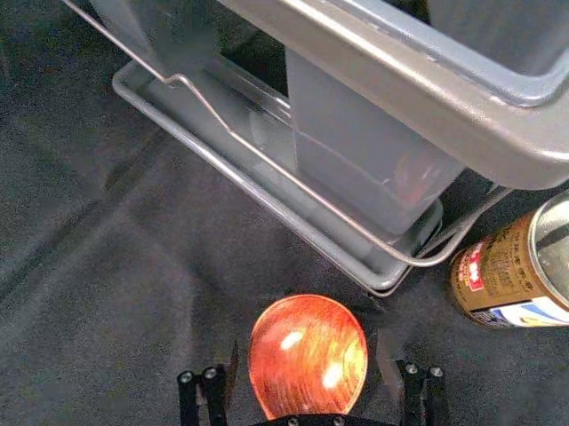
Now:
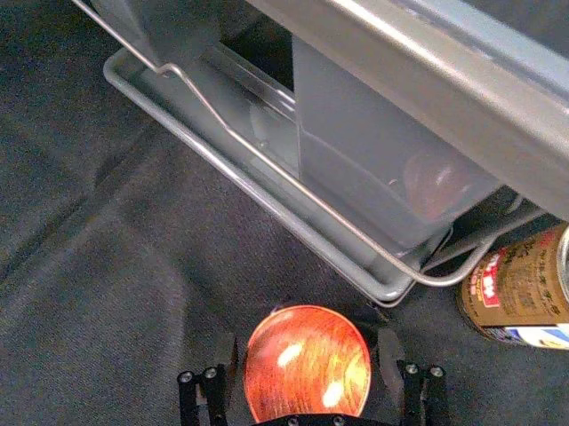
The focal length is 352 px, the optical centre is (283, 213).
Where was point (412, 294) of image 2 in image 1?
[405, 283]
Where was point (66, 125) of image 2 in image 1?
[77, 135]
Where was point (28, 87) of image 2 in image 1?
[41, 100]
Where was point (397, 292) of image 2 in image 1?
[391, 281]
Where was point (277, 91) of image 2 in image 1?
[275, 99]
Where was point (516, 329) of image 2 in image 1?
[500, 309]
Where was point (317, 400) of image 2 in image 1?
[318, 385]
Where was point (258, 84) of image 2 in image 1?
[257, 93]
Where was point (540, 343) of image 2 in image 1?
[521, 321]
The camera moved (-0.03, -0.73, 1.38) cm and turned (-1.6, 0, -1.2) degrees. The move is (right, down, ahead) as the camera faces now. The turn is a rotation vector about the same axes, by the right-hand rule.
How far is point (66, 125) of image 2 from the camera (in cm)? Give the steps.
Same point in image 1: (77, 135)
Lens distortion: small
Corrected for the turn = (77, 135) rotated by (1.6, 0, 1.2) degrees = (77, 120)
Shift in x = 77 - 66 = 11 px
Pixels from centre = 77 - 283 = -206 px
Depth = (focal length * move right - pixels from centre * move ahead) / shift = (352 * (-0.03) - (-206) * 1.38) / 11 = (-10.56 - (-284.28)) / 11 = 273.72 / 11 = 24.9 cm
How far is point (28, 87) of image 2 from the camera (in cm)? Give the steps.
Same point in image 1: (41, 100)
Lens distortion: small
Corrected for the turn = (41, 100) rotated by (1.6, 0, 1.2) degrees = (41, 84)
Shift in x = 41 - 28 = 13 px
Pixels from centre = 41 - 283 = -242 px
Depth = (focal length * move right - pixels from centre * move ahead) / shift = (352 * (-0.03) - (-242) * 1.38) / 13 = (-10.56 - (-333.96)) / 13 = 323.4 / 13 = 24.9 cm
